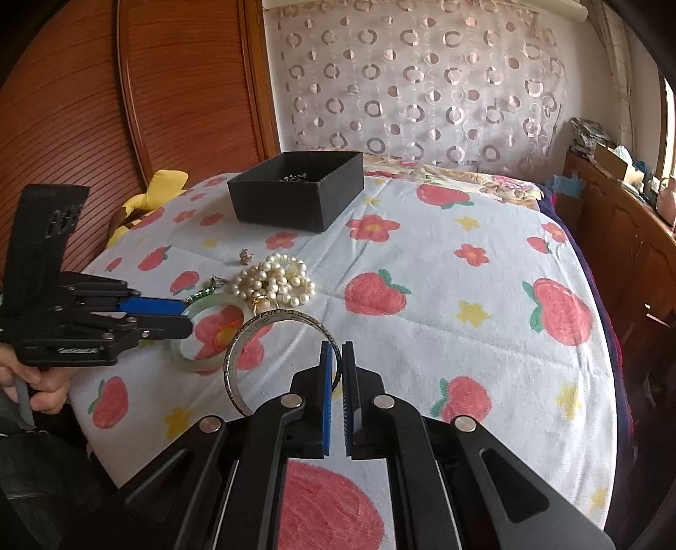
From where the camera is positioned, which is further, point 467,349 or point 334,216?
point 334,216

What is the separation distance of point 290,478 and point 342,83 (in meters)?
2.289

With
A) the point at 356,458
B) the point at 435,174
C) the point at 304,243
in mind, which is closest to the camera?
the point at 356,458

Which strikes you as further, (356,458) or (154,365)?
(154,365)

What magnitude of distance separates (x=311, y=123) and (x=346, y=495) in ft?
7.913

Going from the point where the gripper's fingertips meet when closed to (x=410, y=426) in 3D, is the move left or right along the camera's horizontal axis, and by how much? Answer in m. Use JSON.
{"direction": "right", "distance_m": 0.019}

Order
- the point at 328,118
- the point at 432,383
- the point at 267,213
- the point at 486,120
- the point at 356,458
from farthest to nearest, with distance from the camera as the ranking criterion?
the point at 328,118 → the point at 486,120 → the point at 267,213 → the point at 432,383 → the point at 356,458

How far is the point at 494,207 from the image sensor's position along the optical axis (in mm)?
303

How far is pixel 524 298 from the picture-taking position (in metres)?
0.181

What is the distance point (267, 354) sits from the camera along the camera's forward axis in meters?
0.167

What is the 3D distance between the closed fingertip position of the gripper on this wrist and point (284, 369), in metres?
0.048

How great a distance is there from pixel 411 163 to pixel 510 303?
1.290 m

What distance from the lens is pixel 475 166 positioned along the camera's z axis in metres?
1.697

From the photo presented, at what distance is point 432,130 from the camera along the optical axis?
1648 millimetres

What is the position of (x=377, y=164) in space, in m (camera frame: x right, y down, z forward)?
(0.216, -0.635, 1.263)

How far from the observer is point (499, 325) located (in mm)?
165

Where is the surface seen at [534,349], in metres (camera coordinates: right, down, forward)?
(0.143, 0.046, 0.145)

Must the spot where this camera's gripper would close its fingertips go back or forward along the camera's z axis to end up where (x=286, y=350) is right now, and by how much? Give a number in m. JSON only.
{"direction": "forward", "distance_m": 0.039}

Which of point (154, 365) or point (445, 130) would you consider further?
point (445, 130)

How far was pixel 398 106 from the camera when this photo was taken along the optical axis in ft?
5.306

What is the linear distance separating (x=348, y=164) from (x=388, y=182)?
115 mm

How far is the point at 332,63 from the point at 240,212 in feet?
6.807

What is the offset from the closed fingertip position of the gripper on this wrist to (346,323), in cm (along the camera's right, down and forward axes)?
(0.5, -1.0, 5.3)

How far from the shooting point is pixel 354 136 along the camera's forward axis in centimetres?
192.2

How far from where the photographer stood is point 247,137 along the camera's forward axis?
45.57 inches

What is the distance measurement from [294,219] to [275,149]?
230.2 cm

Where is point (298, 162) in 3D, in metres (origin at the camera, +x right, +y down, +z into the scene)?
(-0.057, -0.182, 0.355)
